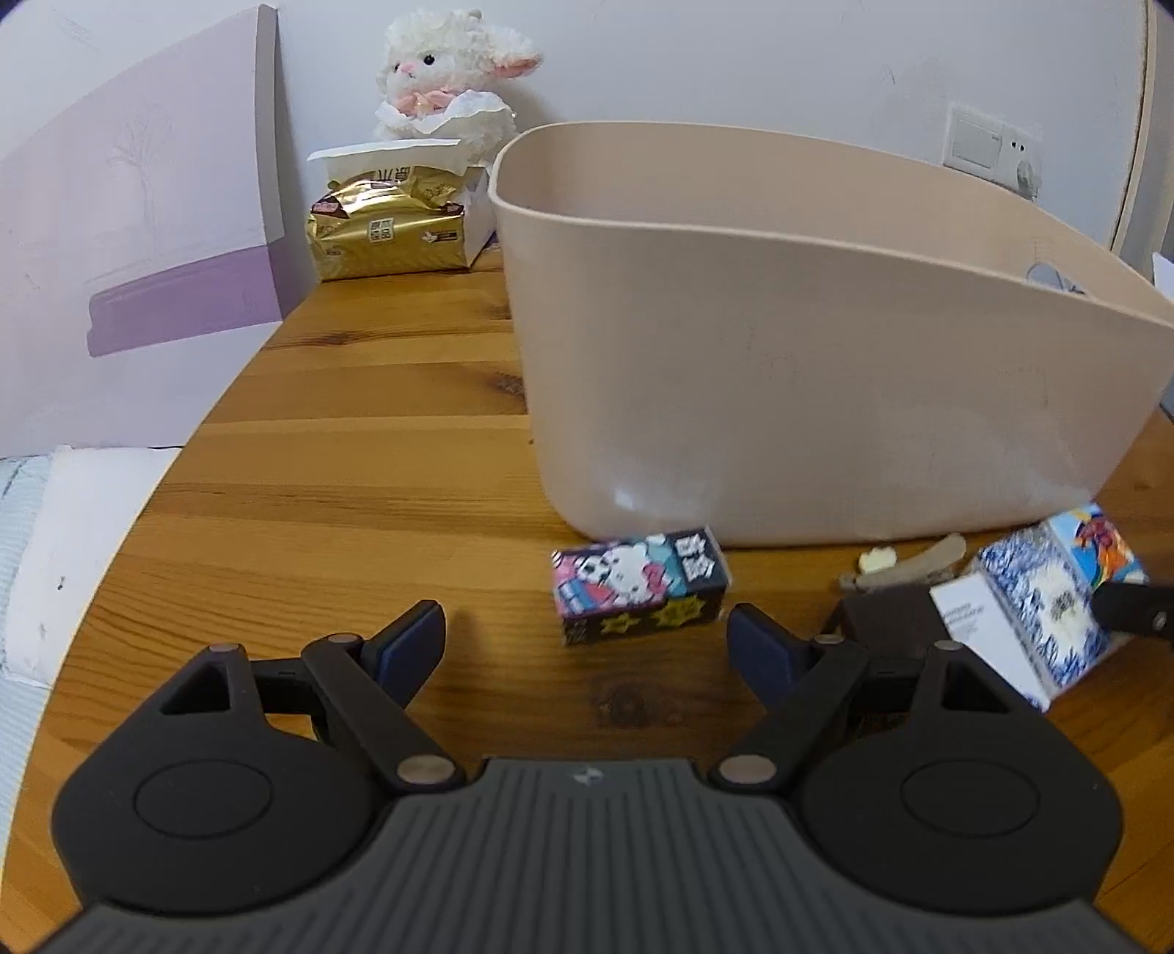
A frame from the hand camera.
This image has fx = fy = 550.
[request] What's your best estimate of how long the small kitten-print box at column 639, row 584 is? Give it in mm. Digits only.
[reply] 52
